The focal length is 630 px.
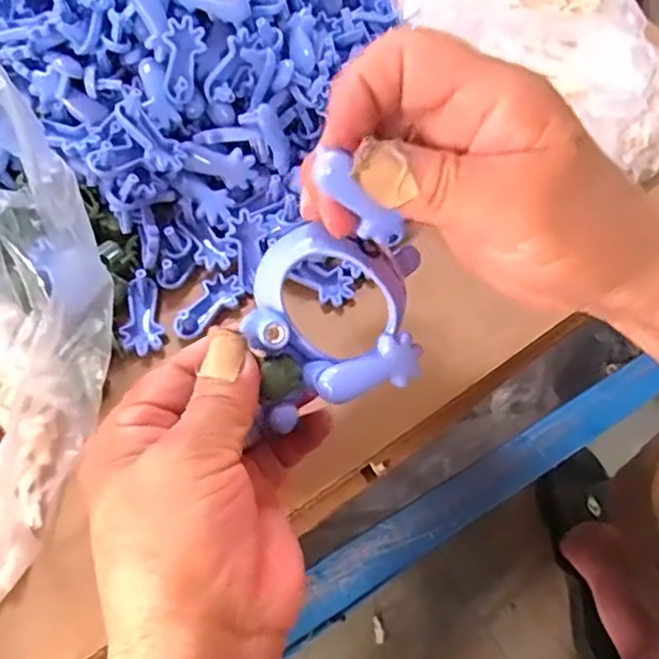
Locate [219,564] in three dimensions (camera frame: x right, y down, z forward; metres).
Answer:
(-0.031, 0.066, 0.177)

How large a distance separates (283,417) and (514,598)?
0.558 meters

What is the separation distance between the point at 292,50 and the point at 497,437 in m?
0.244

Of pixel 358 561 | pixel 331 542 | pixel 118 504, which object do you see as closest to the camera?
pixel 118 504

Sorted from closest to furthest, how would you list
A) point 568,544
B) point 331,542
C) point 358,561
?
point 358,561 → point 331,542 → point 568,544

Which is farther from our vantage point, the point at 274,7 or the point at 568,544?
the point at 568,544

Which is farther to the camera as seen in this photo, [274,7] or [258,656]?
[274,7]

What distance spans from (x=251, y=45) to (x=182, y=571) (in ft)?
0.821

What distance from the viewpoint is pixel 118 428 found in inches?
8.14

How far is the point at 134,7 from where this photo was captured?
0.997 feet

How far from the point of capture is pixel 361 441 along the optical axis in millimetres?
290

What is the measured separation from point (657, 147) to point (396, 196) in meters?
0.241

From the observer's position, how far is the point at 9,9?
30.8cm

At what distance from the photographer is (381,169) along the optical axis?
192 millimetres

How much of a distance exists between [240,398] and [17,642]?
136 mm

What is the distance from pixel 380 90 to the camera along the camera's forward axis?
7.64 inches

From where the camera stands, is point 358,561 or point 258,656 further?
point 358,561

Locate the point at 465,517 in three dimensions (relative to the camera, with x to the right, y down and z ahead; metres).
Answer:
(0.064, 0.088, 0.299)

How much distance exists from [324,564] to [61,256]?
171 millimetres

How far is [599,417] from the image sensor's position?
0.326m

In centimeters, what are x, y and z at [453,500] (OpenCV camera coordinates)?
(5.9, 8.1, 30.0)

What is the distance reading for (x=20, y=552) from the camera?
24.8 cm

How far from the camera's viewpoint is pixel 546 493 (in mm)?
719
